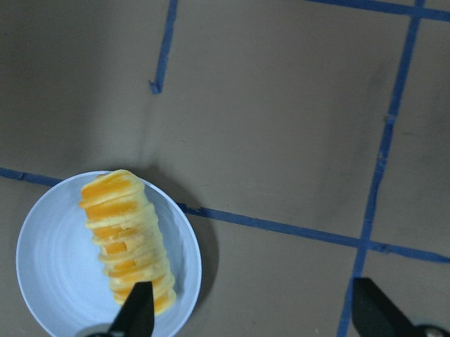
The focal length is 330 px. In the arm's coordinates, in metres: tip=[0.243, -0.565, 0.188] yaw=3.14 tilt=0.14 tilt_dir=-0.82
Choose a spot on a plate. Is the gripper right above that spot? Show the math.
Plate: pixel (63, 282)
Spot straight below the gripper: (255, 224)
Error right in the picture ≈ -0.215 m
Error up in the picture ≈ -0.064 m
Picture right, in the arm's axes = (cos(yaw), sin(yaw)) = (cos(3.14), sin(3.14)) = (-1.000, 0.002)
Picture up, in the arm's axes = (-sin(yaw), cos(yaw)) = (-0.002, -1.000)
Move = error right * picture right + error up * picture up = -0.215 * (-1.000, 0.002) + (-0.064) * (-0.002, -1.000) = (0.215, 0.064) m
Target = tip + move = (0.243, -0.565) + (0.215, 0.064) = (0.458, -0.501) m
Distance to move = sqrt(0.215^2 + 0.064^2) = 0.224 m
Lined up (within 0.02 m)? 0.224 >= 0.02, so no
